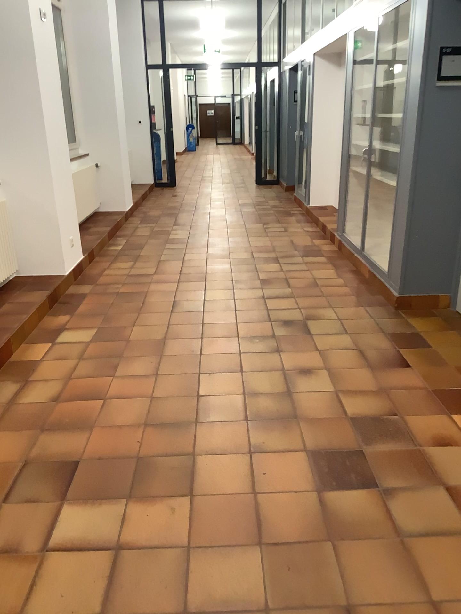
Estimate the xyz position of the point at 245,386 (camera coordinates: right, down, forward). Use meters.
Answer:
(0.08, 0.47, 2.82)

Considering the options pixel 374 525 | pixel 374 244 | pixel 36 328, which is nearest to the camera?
pixel 374 525

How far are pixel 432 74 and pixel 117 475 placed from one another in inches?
122

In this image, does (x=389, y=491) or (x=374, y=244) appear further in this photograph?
(x=374, y=244)

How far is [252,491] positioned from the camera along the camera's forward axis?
202 centimetres

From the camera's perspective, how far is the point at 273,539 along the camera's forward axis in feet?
5.87

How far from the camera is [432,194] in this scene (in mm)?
3574

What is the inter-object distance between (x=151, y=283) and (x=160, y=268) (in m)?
0.41

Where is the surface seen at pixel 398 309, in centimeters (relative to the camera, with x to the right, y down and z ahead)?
(125, 7, 379)

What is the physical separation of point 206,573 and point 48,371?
5.71ft

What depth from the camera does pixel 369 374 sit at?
290 cm

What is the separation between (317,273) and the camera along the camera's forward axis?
466cm

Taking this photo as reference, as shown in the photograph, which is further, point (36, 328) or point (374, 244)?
point (374, 244)

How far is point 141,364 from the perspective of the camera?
3.09 meters

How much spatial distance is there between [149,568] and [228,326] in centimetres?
206

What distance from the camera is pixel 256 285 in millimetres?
4391

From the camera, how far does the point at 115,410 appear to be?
103 inches

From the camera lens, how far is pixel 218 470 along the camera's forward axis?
84.8 inches

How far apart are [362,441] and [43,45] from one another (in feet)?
12.4

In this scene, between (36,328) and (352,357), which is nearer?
(352,357)

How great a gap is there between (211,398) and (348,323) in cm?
132

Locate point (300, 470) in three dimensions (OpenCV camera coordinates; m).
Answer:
(0.29, 0.71, 2.13)

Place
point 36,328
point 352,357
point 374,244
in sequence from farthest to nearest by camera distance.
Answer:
point 374,244, point 36,328, point 352,357
